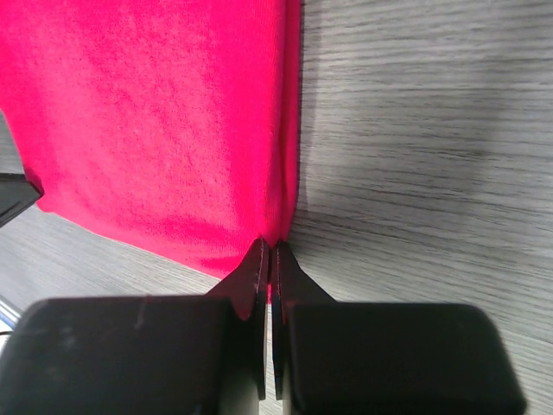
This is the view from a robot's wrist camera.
Which one is less deep in the scene, point (186, 113) or point (454, 14)? Reply in plain English.
Of point (186, 113) and point (454, 14), the shallower in depth is point (454, 14).
Which of point (269, 184) and point (265, 14) is at the front, depth-wise? Reply in plain English.
In this photo, of point (269, 184) and point (265, 14), the one closer to the camera is point (265, 14).
How much distance separates the camera from point (242, 188)? No need to be exact. Reply in plain English.
The estimated depth of point (242, 188) from the camera is 0.14 meters.
Which is farther out, point (434, 35) or point (234, 54)? Reply in plain English.
Of the two, point (434, 35) and point (234, 54), the farther is point (234, 54).
Q: distance between point (234, 54) and point (269, 184)? No need to be exact. Reply in plain English.
A string stretched from point (234, 54) to point (269, 184) would measure 0.05 meters.
How far apart are point (186, 113) and point (434, 35) in real space, point to point? No need to be exact. Reply in plain English.
The distance from point (186, 113) to point (434, 35) is 0.09 meters.
